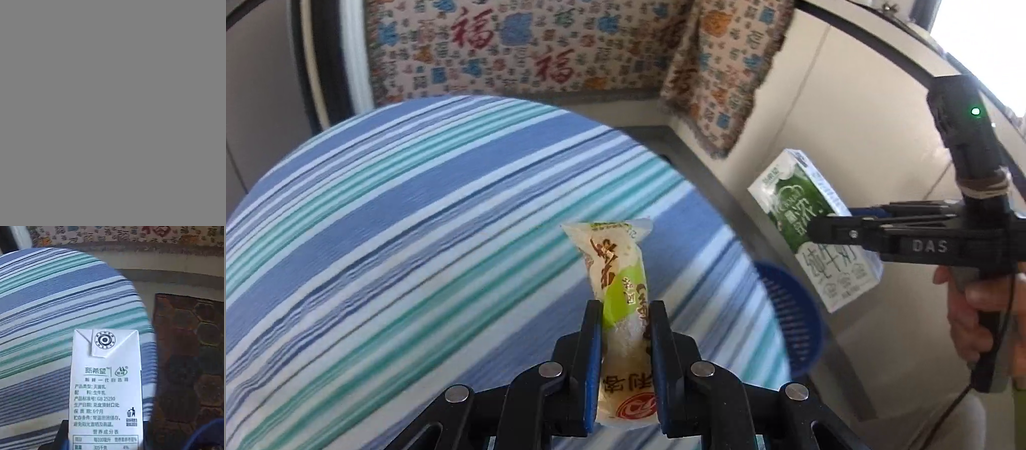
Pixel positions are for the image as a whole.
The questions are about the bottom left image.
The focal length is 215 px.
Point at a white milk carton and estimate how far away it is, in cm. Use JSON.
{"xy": [107, 403], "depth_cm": 11.5}
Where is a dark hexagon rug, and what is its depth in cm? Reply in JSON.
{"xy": [210, 365], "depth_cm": 69.1}
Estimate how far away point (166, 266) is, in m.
0.83
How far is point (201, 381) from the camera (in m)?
0.67
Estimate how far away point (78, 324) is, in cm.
28.8
